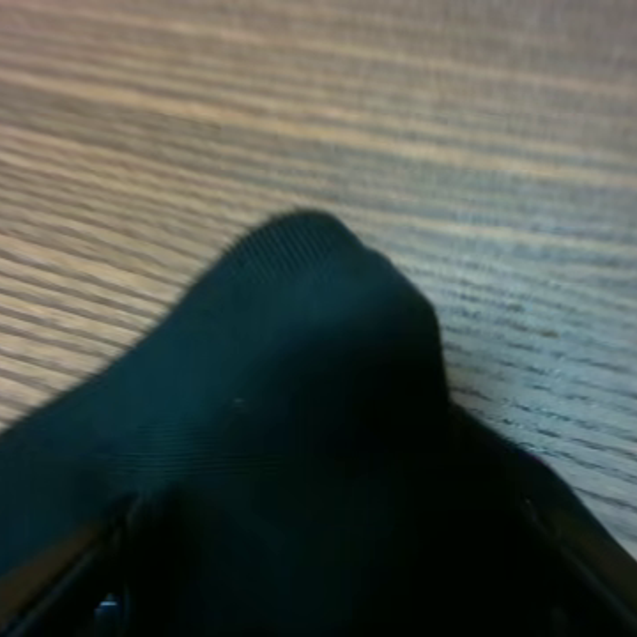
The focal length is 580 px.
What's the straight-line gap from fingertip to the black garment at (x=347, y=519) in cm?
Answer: 1.1 centimeters
